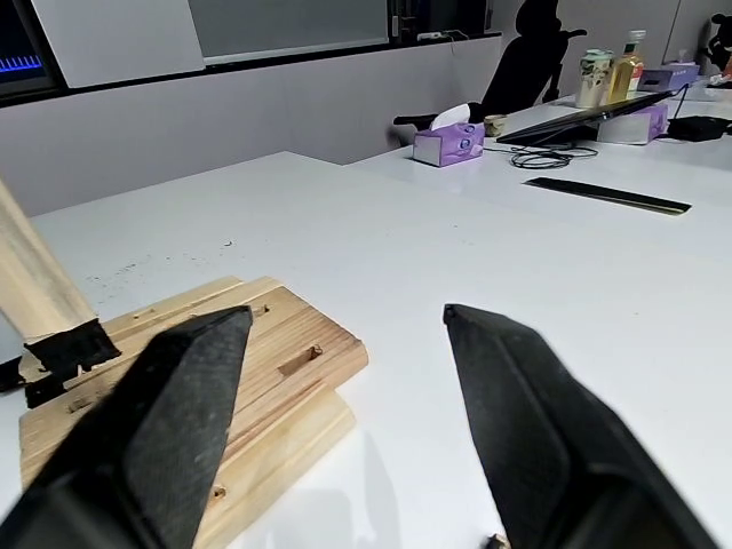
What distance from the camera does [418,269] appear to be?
0.403 m

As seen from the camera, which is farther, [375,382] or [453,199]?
[453,199]

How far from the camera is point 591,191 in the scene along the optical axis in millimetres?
529

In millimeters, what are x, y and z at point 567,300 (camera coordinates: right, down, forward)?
(199, 6, 330)

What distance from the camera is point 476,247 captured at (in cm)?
43.2

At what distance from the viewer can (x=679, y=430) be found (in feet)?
0.706

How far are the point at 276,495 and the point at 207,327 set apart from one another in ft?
0.572

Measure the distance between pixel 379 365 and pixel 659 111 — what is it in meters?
0.838

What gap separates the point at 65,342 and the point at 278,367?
0.137 metres

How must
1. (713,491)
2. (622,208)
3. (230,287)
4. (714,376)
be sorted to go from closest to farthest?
(713,491)
(714,376)
(230,287)
(622,208)

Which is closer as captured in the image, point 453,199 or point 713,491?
point 713,491

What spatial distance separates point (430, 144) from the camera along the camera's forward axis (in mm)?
730

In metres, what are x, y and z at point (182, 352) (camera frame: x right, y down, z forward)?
(-0.035, 0.012, 0.069)

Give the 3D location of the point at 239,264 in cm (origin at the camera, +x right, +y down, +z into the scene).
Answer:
(-15.7, -3.9, 45.8)

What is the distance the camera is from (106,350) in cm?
24.0

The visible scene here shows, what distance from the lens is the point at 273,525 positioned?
19.7 cm

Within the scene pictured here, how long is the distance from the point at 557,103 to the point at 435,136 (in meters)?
0.715

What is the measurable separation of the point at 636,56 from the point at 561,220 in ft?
2.653

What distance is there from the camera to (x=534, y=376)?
0.063 m

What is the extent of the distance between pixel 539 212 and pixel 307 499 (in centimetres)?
47.1

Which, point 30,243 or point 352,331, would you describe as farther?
point 352,331

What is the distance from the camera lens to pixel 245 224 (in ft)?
1.862

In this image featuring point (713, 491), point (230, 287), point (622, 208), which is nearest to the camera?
point (713, 491)
